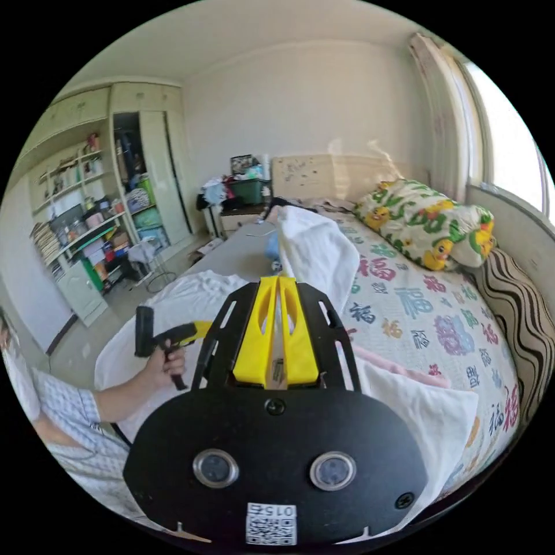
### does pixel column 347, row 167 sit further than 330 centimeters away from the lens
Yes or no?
No.

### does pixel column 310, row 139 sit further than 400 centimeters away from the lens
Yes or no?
No.

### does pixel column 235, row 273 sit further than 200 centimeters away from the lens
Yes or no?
No.

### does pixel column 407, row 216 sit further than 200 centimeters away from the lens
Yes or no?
No.

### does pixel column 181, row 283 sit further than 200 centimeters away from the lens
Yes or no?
No.

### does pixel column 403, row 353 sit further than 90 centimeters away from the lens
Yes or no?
No.

